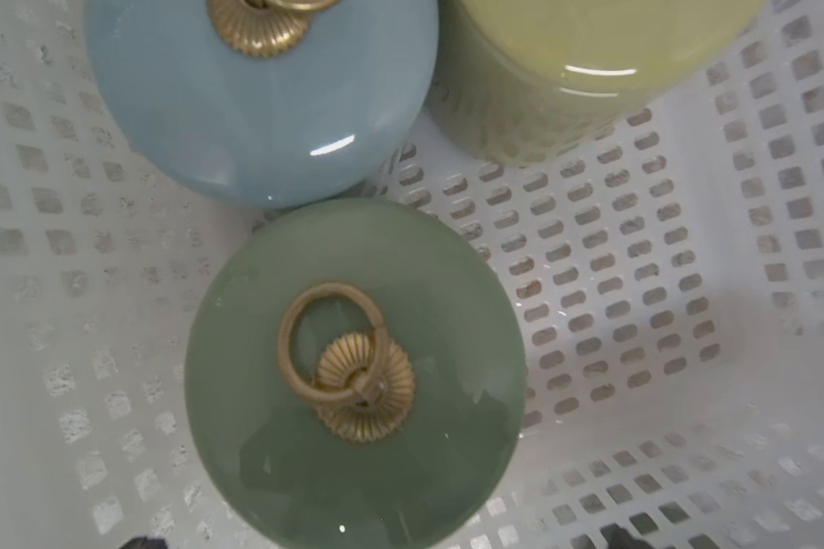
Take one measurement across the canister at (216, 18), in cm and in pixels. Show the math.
Actual size ≈ 7.6 cm
Edges: (85, 18), (436, 18)
Size in the image = 436 - 85 = 351 px
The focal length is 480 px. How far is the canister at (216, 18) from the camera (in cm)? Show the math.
Depth = focal length × actual size / size in the image = 480 × 7.6 / 351 = 10.4 cm
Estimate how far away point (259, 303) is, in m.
0.11
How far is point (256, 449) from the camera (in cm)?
10.6
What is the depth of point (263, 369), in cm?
10.6
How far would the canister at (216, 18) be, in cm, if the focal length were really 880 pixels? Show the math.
Depth = focal length × actual size / size in the image = 880 × 7.6 / 351 = 19.1 cm
